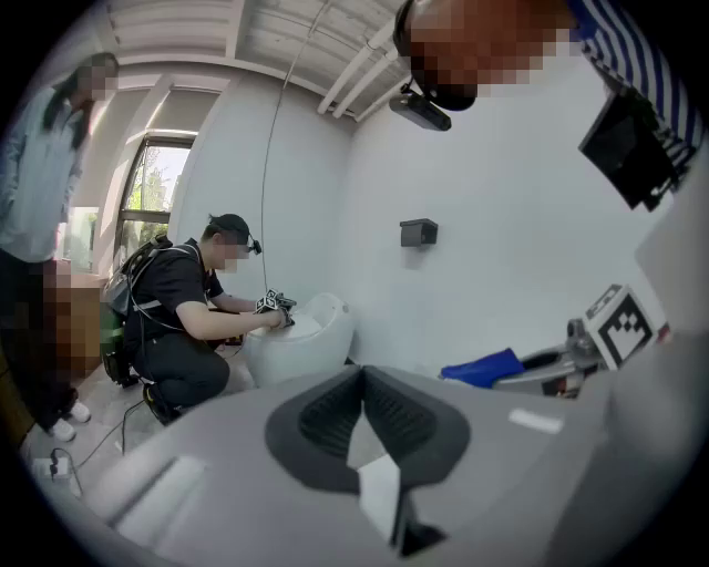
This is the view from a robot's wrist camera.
What is the distance between the camera and the spot at (460,154)? Tell me briefly.
About 68.0 cm from the camera.

Find the depth of the spot at (382,223). Tell me briefly.
Maybe 114.2 cm.

Find the real distance, not the image one, between the spot at (382,223) and the spot at (217,220). Tell me briefly.
101.0 cm or so.

Range to the spot at (222,291)? Tell me briefly.
The depth is 87.6 cm.

Judging from the image, how far is the spot at (460,154) from the spot at (222,291)? Tell me briefly.
About 159.6 cm.

Is distance camera to the spot at (387,303) smaller than 200 cm? Answer yes or no.
Yes

Now find how far the spot at (387,303) is from the spot at (470,240). Tell me briefly.
approx 60.4 cm

Report the depth value at the spot at (253,206). Tell me briefly.
Roughly 128.1 cm.

